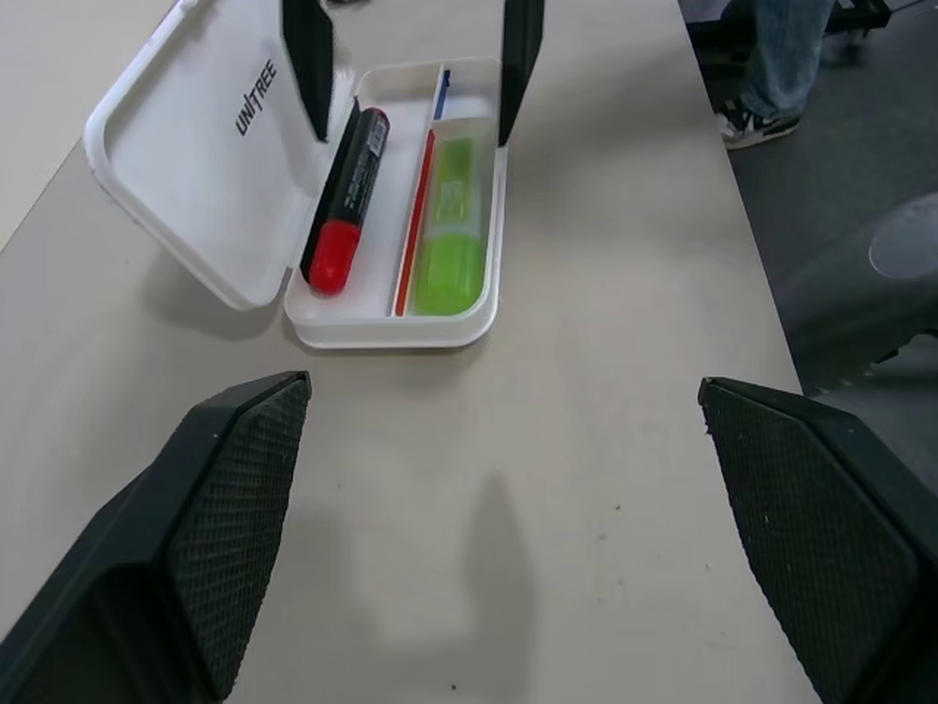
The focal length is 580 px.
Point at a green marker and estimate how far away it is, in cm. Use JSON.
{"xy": [450, 263], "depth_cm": 21.9}
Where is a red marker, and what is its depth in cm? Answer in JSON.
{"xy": [340, 235], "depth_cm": 23.0}
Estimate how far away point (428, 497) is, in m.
0.18
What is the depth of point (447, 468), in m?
0.19
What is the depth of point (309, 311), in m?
0.23
